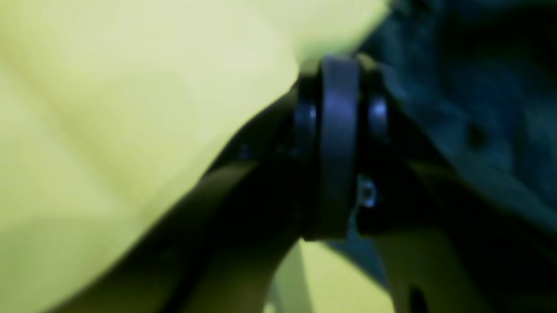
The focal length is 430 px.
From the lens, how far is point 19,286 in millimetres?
145

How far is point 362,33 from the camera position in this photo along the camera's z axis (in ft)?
0.765

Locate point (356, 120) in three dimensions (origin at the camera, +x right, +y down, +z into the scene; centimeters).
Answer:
(1.7, -0.8, 9.4)

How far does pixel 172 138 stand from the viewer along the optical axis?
0.598ft

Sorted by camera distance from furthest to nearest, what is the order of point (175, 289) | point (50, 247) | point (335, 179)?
point (50, 247) → point (335, 179) → point (175, 289)

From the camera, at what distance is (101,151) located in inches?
6.79

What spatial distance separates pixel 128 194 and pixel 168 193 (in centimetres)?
1.4

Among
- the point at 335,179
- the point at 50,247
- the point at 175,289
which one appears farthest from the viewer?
the point at 50,247

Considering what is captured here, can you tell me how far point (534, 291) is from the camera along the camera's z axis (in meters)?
0.053

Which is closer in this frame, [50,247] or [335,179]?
[335,179]

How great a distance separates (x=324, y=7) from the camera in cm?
23.6

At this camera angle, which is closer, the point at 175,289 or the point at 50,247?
the point at 175,289

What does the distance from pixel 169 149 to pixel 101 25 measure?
0.067m

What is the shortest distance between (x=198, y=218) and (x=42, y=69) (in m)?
0.145

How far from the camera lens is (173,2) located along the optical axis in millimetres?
210

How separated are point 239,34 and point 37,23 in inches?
3.37

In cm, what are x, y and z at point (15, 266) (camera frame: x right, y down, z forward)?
(-8.1, 3.4, 14.7)

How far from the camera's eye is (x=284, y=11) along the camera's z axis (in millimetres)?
227

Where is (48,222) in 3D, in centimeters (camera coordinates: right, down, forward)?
(-7.5, 2.1, 15.4)

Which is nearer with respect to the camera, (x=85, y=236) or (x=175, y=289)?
(x=175, y=289)

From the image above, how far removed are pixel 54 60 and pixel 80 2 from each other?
0.033m

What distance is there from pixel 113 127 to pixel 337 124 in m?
0.116

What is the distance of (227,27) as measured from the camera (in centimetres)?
21.3
